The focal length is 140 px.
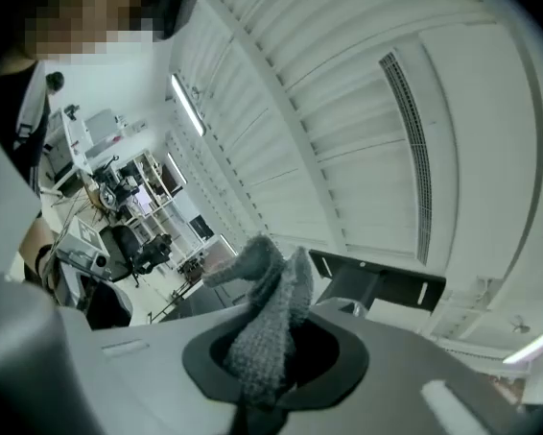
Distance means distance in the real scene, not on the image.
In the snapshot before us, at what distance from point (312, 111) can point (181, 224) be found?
5.176m

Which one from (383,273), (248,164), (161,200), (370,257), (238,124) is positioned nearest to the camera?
(383,273)

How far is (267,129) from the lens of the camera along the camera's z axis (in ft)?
5.215

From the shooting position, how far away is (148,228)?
405.2 centimetres

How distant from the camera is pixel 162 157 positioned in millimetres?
4494

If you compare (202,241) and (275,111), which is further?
(202,241)

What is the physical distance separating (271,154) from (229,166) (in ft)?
4.024

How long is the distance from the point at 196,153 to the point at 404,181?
4376mm

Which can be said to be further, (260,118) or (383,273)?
(260,118)

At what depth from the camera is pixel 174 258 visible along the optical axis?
4.494m

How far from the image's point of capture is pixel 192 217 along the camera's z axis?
16.568 feet

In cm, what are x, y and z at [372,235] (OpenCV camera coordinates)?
(108.0, 18.3, 133.3)

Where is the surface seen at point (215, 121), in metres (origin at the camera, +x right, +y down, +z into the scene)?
(-0.982, -1.666, 2.219)

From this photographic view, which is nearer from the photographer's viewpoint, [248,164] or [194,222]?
[248,164]

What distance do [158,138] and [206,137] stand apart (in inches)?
118.48

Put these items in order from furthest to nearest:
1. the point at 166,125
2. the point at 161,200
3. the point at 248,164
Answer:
the point at 161,200 → the point at 166,125 → the point at 248,164

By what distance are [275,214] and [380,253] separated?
1728 millimetres

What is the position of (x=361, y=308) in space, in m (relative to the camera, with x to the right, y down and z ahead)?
(0.115, 0.117, 0.147)

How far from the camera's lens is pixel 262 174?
2171 millimetres

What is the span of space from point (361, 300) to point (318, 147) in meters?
1.427

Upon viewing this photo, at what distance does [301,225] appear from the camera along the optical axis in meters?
2.160

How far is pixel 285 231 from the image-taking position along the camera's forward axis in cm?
265.4

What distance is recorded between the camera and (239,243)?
4.847 metres
